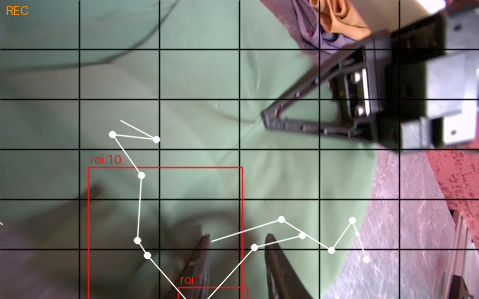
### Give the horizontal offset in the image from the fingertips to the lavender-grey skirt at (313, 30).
106mm to the right

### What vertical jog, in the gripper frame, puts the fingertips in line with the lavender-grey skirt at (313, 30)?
119mm up

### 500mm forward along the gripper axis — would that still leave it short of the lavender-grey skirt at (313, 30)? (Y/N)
N

